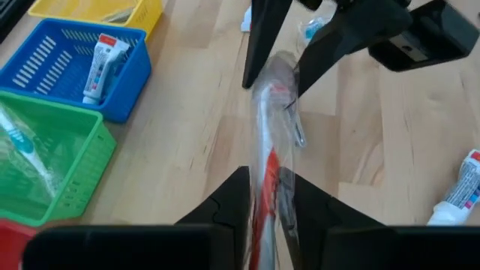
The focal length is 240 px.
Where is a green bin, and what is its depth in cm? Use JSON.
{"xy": [73, 141], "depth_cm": 28.9}
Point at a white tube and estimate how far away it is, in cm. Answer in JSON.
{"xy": [452, 211], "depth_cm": 21.2}
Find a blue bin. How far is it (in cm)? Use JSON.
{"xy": [43, 74], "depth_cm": 32.1}
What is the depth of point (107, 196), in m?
0.27
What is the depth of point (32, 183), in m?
0.27
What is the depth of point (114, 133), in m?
0.30
